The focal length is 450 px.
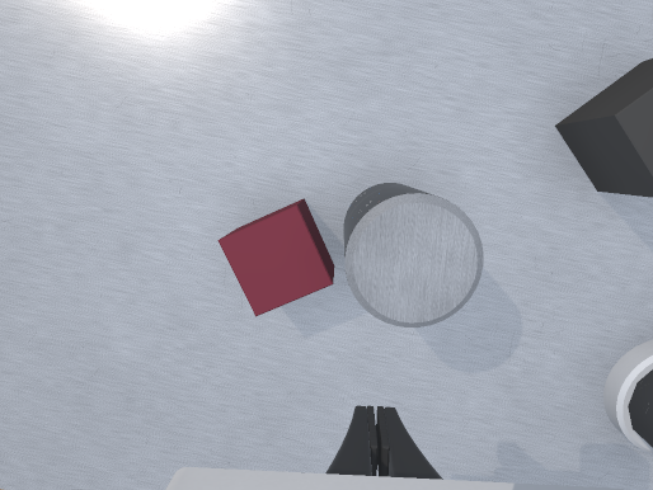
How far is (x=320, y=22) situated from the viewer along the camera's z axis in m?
0.31

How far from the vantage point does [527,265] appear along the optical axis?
0.33m

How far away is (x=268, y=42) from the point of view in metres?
0.31

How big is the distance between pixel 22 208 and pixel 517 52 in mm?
372

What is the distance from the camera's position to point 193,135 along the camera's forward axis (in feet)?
1.06

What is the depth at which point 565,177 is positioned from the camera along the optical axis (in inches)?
12.56

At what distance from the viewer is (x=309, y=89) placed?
31.4 cm

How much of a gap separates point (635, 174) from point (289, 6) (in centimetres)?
24.2

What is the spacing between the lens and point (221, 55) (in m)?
0.31

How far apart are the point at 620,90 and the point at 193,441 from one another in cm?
39.9

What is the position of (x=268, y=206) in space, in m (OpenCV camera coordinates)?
(-0.043, -0.028, 0.330)

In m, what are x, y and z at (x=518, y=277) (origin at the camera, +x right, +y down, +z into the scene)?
(0.144, 0.024, 0.333)

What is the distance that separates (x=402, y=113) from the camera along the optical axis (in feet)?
1.03

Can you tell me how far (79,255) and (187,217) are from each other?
3.54 inches
